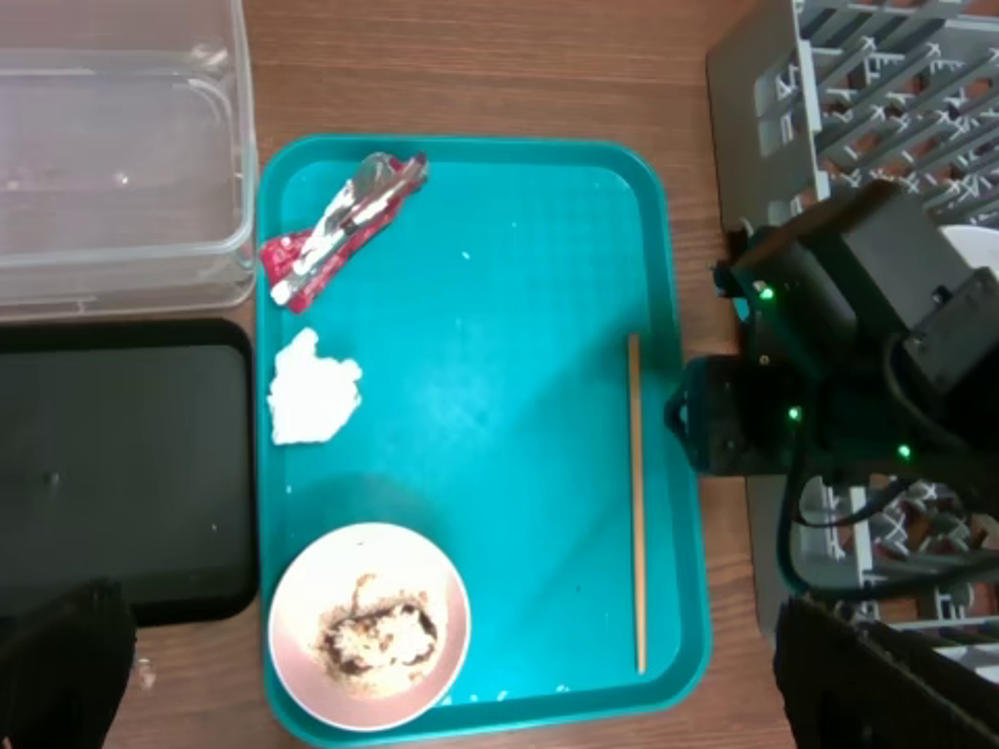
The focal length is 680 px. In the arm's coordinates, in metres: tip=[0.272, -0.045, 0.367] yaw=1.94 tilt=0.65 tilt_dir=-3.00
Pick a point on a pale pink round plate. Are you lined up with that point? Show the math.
Pale pink round plate: pixel (379, 550)
Where the gripper would land if it went straight down: (360, 523)
Gap right in the picture ≈ 0.014 m
Gap up in the picture ≈ -0.017 m
Picture right, in the arm's axes = (cos(yaw), sin(yaw)) = (cos(1.94), sin(1.94)) = (-0.361, 0.933)
Picture up, in the arm's axes = (-sin(yaw), cos(yaw)) = (-0.933, -0.361)
Move = gap right × picture right + gap up × picture up = 0.014 × (-0.361, 0.933) + (-0.017) × (-0.933, -0.361) = (0.011, 0.019) m
Goal = tip + move = (0.272, -0.045) + (0.011, 0.019) = (0.283, -0.026) m
Distance to move = √(0.011² + 0.019²) = 0.022 m
Lined up (within 0.02 m)? 0.022 ≥ 0.02, so no
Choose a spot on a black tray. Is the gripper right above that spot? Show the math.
Black tray: pixel (23, 456)
Where the gripper would land if it went straight down: (360, 523)
Gap right in the picture ≈ -0.214 m
Gap up in the picture ≈ 0.039 m
Picture right, in the arm's axes = (cos(yaw), sin(yaw)) = (cos(1.94), sin(1.94)) = (-0.361, 0.933)
Picture up, in the arm's axes = (-sin(yaw), cos(yaw)) = (-0.933, -0.361)
Move = gap right × picture right + gap up × picture up = -0.214 × (-0.361, 0.933) + 0.039 × (-0.933, -0.361) = (0.041, -0.214) m
Goal = tip + move = (0.272, -0.045) + (0.041, -0.214) = (0.313, -0.259) m
Distance to move = √(0.041² + (-0.214)²) = 0.218 m
Lined up (within 0.02 m)? 0.218 ≥ 0.02, so no
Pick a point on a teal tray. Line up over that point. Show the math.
Teal tray: pixel (485, 304)
Where the gripper would land if it went straight down: (360, 523)
Gap right in the picture ≈ 0.087 m
Gap up in the picture ≈ 0.156 m
Picture right, in the arm's axes = (cos(yaw), sin(yaw)) = (cos(1.94), sin(1.94)) = (-0.361, 0.933)
Picture up, in the arm's axes = (-sin(yaw), cos(yaw)) = (-0.933, -0.361)
Move = gap right × picture right + gap up × picture up = 0.087 × (-0.361, 0.933) + 0.156 × (-0.933, -0.361) = (-0.177, 0.025) m
Goal = tip + move = (0.272, -0.045) + (-0.177, 0.025) = (0.095, -0.020) m
Distance to move = √((-0.177)² + 0.025²) = 0.179 m
Lined up to begin with (within 0.02 m)? 0.179 ≥ 0.02, so no
